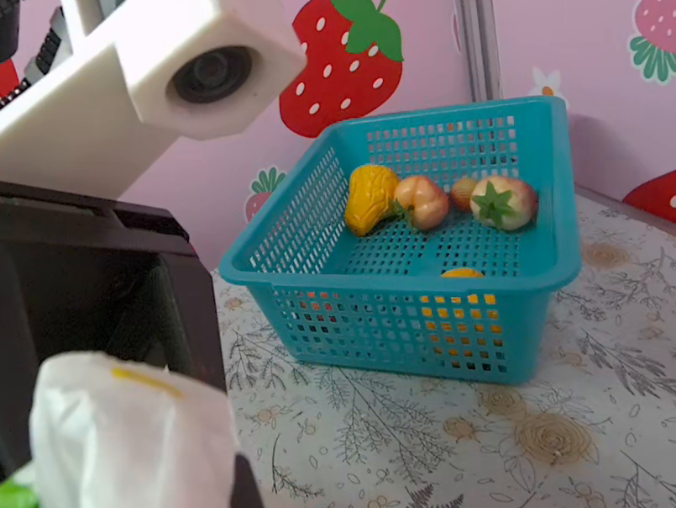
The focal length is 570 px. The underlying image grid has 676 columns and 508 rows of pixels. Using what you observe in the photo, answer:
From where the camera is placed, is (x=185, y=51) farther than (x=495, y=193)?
No

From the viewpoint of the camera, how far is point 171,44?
3.93 inches

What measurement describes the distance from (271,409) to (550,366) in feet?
0.709

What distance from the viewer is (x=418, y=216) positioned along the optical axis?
0.648 metres

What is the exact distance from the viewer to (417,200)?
0.647 metres

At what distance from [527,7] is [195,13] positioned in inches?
27.53

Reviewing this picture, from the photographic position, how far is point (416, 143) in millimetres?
717

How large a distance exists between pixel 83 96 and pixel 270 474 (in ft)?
1.196

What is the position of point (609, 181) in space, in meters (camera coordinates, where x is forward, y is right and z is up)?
(0.704, 0.292, 0.083)

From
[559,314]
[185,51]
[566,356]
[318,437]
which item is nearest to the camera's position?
[185,51]

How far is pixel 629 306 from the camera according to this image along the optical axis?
529mm

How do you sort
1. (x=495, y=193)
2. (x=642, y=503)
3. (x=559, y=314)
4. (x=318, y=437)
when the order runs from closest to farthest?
(x=642, y=503)
(x=318, y=437)
(x=559, y=314)
(x=495, y=193)

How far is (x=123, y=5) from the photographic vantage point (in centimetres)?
10.6

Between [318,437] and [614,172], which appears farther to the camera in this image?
[614,172]

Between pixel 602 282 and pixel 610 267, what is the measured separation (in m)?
0.023

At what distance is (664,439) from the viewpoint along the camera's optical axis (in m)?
0.421

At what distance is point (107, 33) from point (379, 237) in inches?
23.19

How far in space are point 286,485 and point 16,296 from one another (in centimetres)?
34.5

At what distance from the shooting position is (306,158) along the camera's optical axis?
0.651m

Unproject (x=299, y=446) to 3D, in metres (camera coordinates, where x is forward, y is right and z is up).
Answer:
(0.451, -0.034, -0.132)

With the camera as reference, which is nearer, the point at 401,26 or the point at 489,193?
the point at 489,193

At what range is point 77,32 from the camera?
11.1 centimetres

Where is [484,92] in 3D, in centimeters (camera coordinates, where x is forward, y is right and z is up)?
(80.5, 19.0, 21.1)
